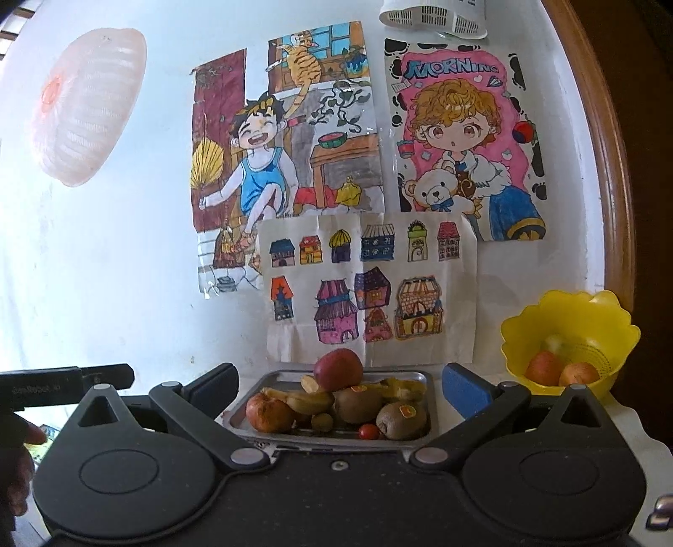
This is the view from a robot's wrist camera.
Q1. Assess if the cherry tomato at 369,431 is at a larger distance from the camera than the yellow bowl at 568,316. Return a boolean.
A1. False

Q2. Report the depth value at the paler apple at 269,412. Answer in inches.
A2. 15 in

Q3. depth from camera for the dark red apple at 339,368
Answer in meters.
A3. 0.44 m

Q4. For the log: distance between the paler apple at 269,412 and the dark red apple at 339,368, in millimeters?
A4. 116 mm

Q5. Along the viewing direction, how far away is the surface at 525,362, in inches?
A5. 17 in

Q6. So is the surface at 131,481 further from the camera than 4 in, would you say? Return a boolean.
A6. False

